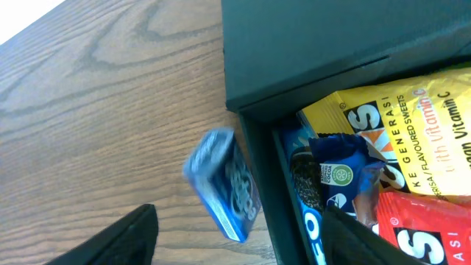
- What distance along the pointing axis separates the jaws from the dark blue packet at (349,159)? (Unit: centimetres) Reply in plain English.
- Only counting the approach direction, the dark blue packet at (349,159) is forward of the fingertip plane by 2.8 centimetres.
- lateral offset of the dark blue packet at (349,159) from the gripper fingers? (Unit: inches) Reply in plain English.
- The arm's lateral step to align the jaws with the dark blue packet at (349,159) is 2.2 inches right.
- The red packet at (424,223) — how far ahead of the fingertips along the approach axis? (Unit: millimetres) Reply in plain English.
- The remaining forward travel before the fingers are even with the red packet at (424,223) is 11 millimetres.
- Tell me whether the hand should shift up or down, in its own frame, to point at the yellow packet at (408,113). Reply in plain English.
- In the tool frame, the vertical direction toward the yellow packet at (408,113) is up.
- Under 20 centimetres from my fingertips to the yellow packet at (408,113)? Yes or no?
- Yes
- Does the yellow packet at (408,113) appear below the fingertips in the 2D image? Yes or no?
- No.
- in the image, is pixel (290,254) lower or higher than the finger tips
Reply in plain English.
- In the image, pixel (290,254) appears lower than the finger tips.
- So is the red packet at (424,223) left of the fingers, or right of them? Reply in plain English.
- Measured against the claw, the red packet at (424,223) lies right.
